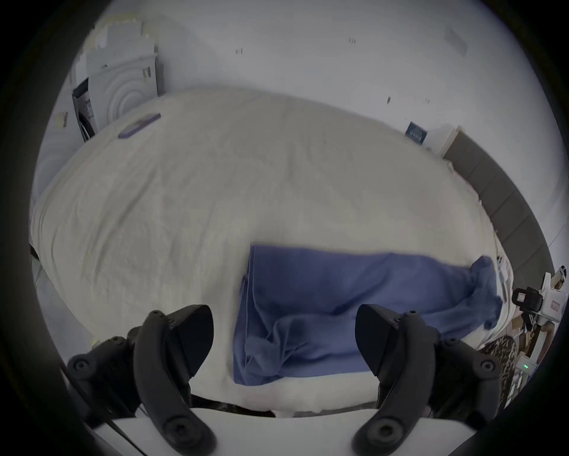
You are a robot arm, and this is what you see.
From where the picture was taken, the spot at (x=142, y=234) is about seventeen centimetres away.
Seen from the camera, the spot at (x=408, y=225) lies at a depth of twenty-eight centimetres.
The spot at (x=274, y=309) sits sixteen centimetres from the camera.
Of the pair the spot at (x=199, y=222) and the spot at (x=382, y=108), the one farther out is the spot at (x=382, y=108).
The picture puts the spot at (x=347, y=327) at a depth of sixteen centimetres.
